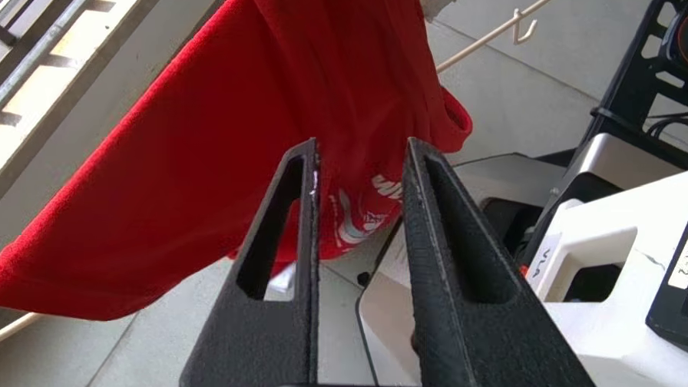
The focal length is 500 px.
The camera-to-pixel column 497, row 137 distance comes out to 41.9 in.
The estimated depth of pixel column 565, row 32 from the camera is 43.9 in.
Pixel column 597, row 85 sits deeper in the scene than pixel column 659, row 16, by 18.2 in.
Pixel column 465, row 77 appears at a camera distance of 43.2 in.
